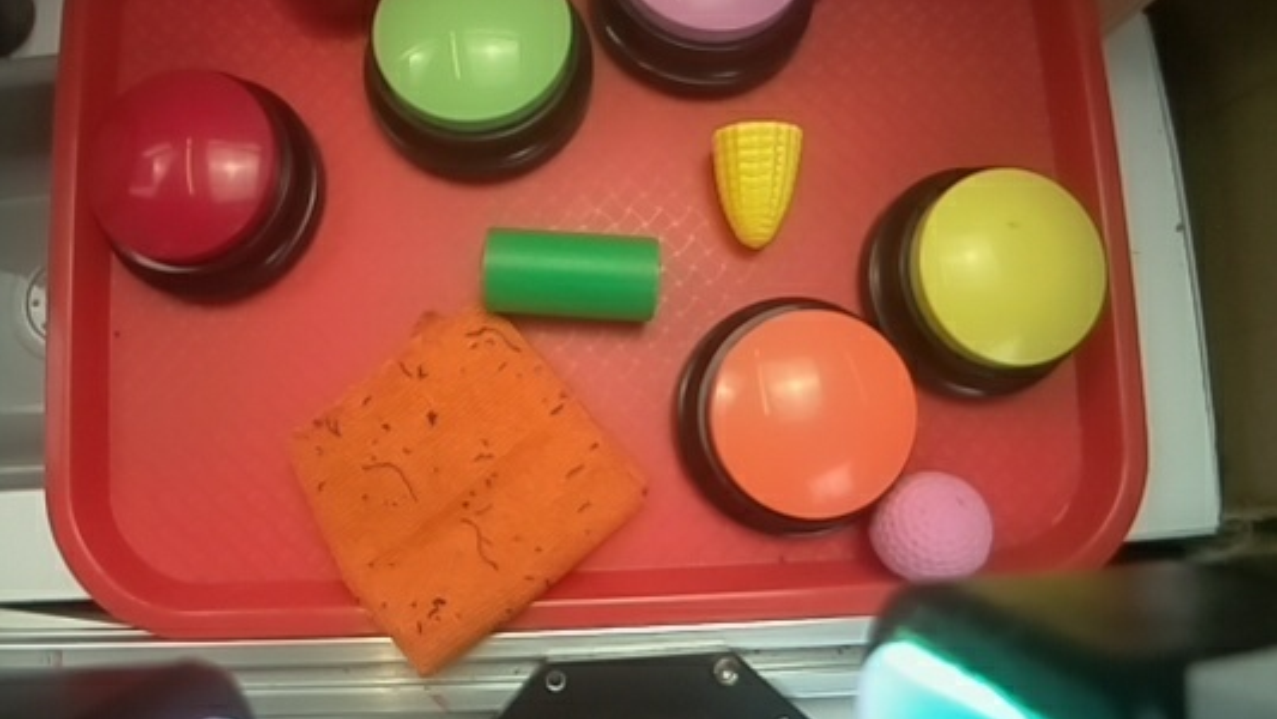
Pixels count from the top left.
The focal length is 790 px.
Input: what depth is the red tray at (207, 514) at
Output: That's 29.8 centimetres.
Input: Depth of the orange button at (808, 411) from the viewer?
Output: The camera is 26.2 centimetres from the orange button at (808, 411).
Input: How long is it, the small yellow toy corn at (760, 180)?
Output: It's about 4.6 centimetres long.
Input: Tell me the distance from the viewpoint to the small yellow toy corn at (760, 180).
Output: About 28.2 centimetres.
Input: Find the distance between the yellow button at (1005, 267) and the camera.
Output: Roughly 26.2 centimetres from the viewpoint.
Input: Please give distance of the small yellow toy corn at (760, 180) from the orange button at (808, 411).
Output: 8.6 centimetres or so.
